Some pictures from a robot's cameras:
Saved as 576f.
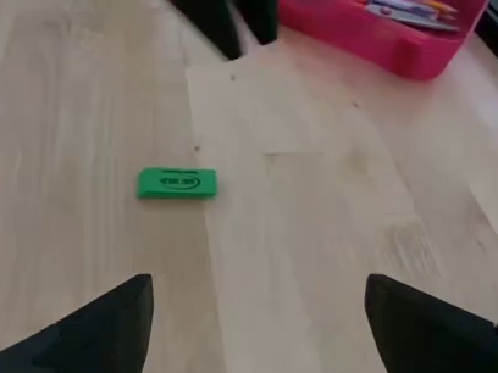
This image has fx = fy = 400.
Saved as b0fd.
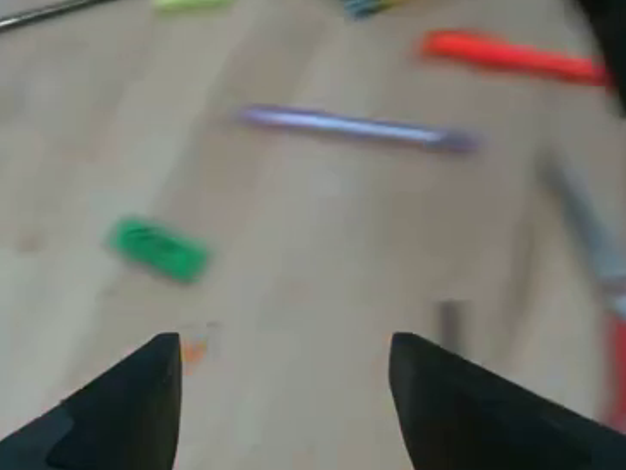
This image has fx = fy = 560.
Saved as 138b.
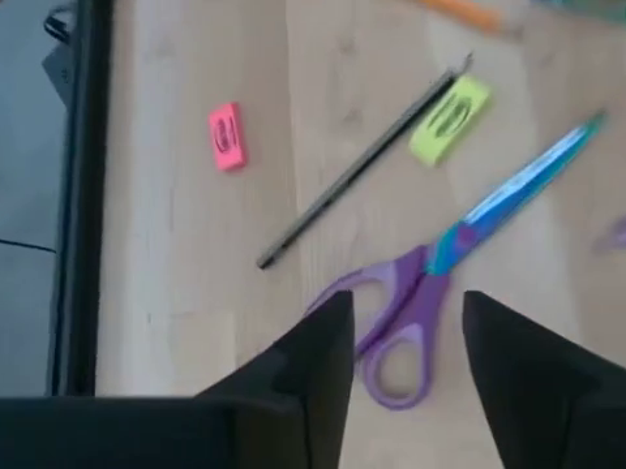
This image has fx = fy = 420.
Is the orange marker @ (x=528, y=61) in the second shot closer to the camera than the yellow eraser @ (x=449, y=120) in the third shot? no
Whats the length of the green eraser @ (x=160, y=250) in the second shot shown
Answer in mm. 53 mm
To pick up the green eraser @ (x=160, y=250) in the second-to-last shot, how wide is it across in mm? 24 mm
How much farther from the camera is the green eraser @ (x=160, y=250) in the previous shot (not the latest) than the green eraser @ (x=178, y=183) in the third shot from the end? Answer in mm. 41 mm
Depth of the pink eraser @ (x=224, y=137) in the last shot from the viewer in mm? 275 mm
